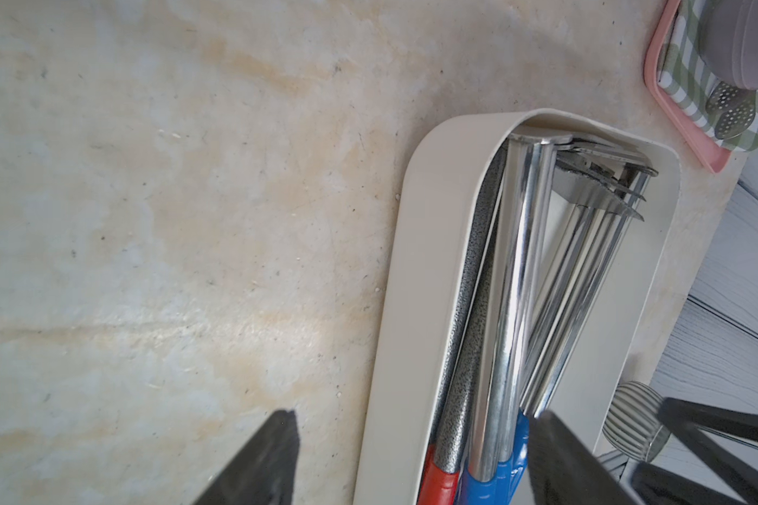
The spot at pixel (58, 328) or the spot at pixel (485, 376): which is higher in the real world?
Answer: the spot at pixel (485, 376)
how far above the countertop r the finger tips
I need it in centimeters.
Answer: around 14.1 cm
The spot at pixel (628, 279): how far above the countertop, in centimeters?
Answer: around 6.7 cm
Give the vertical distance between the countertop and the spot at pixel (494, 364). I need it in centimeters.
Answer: around 8.3 cm
